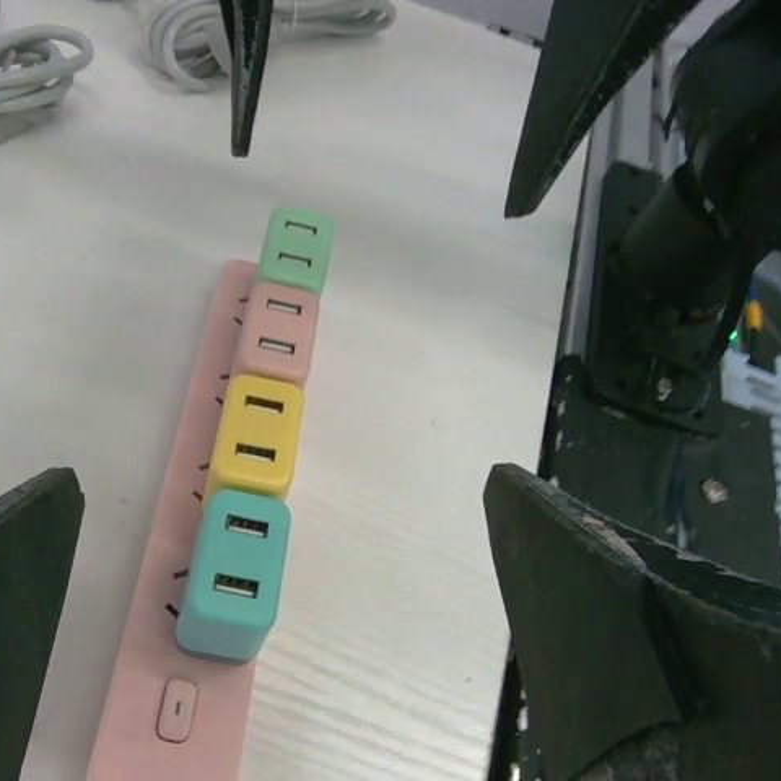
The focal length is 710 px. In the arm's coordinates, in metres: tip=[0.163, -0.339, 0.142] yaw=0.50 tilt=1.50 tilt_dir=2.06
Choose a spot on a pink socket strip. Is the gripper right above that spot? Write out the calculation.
Pink socket strip: at (173, 723)
Where the gripper would land: (254, 577)
Error right in the image ≈ -0.020 m
Error up in the image ≈ -0.030 m
Image right, in the arm's axes = (cos(yaw), sin(yaw)) = (cos(0.50), sin(0.50)) = (0.878, 0.479)
Image up, in the arm's axes = (-sin(yaw), cos(yaw)) = (-0.479, 0.878)
Move = error right × image right + error up × image up = -0.020 × (0.878, 0.479) + (-0.030) × (-0.479, 0.878) = (-0.003, -0.036) m
Target = tip + move = (0.163, -0.339) + (-0.003, -0.036) = (0.160, -0.375) m
Distance to move = √((-0.003)² + (-0.036)²) = 0.036 m
Lined up (within 0.02 m)? 0.036 ≥ 0.02, so no
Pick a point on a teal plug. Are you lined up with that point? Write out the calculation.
Teal plug: at (226, 619)
Where the gripper would land: (254, 577)
Error right in the image ≈ -0.008 m
Error up in the image ≈ -0.012 m
Image right, in the arm's axes = (cos(yaw), sin(yaw)) = (cos(0.50), sin(0.50)) = (0.878, 0.479)
Image up, in the arm's axes = (-sin(yaw), cos(yaw)) = (-0.479, 0.878)
Move = error right × image right + error up × image up = -0.008 × (0.878, 0.479) + (-0.012) × (-0.479, 0.878) = (-0.001, -0.014) m
Target = tip + move = (0.163, -0.339) + (-0.001, -0.014) = (0.162, -0.353) m
Distance to move = √((-0.001)² + (-0.014)²) = 0.014 m
Lined up (within 0.02 m)? 0.014 < 0.02, so yes
